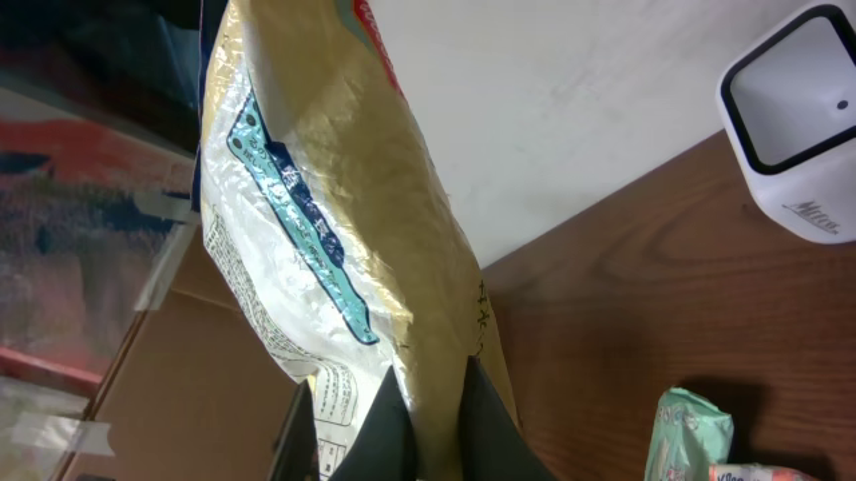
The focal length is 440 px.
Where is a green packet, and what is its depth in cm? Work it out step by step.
Location: (693, 428)
Edges: (652, 432), (729, 447)
Size in the image = √((729 − 652)² + (447 − 432)²) = 78 px
Actual size ≈ 5.1 cm
Distance from the camera = focal length × actual size ÷ size in the image = 440 × 5.1 ÷ 78 = 28.8 cm
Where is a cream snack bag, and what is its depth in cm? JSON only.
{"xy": [337, 246], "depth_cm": 8.5}
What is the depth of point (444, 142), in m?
0.572
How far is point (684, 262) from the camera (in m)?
0.397
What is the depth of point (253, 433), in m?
0.826
